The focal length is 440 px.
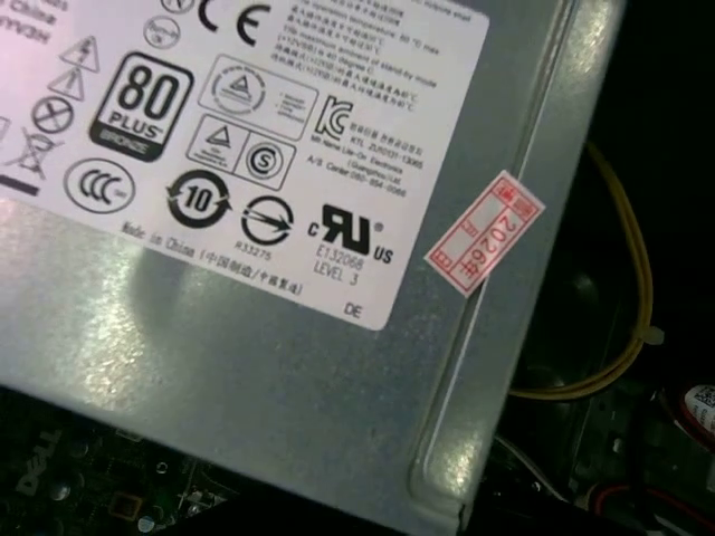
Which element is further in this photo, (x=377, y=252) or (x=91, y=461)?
(x=91, y=461)

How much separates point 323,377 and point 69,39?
0.163 ft

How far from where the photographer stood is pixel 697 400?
0.143 metres

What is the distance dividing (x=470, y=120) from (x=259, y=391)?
0.041 metres

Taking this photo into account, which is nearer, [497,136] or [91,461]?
[497,136]

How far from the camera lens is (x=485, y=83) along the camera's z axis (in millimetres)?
55

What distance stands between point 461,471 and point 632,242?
105 mm

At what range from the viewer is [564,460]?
0.200 metres

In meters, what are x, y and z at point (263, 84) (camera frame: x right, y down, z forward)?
(-0.011, -0.023, 0.053)

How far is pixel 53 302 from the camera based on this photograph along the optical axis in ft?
0.158

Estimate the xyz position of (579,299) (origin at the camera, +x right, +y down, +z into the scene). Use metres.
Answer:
(0.108, 0.013, 0.214)

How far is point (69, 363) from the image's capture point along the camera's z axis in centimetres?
4.8

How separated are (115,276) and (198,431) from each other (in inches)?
0.77

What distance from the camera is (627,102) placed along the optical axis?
0.112 metres

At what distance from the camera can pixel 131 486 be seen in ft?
0.581

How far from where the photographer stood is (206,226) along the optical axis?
5.0cm

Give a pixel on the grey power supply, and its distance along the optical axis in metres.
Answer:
[223, 278], 0.050 metres
